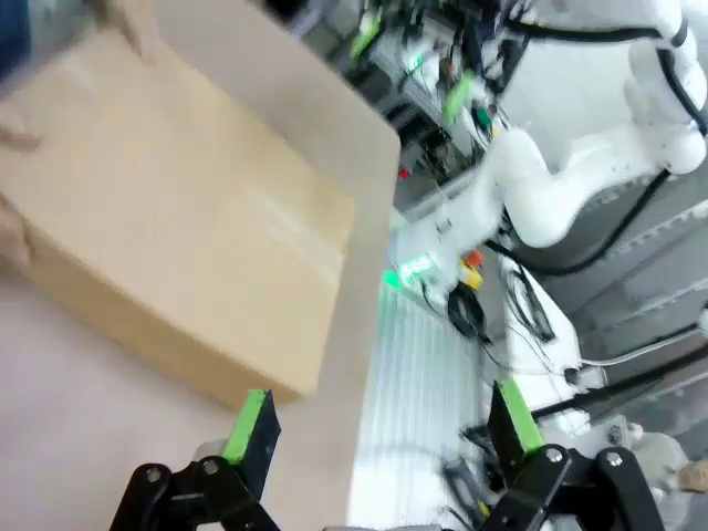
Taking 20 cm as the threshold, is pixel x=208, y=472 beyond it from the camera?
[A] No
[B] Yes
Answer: [A] No
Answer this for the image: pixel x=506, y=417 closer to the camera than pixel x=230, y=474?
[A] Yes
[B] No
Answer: [B] No
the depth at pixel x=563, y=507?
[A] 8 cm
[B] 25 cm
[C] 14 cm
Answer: [A] 8 cm
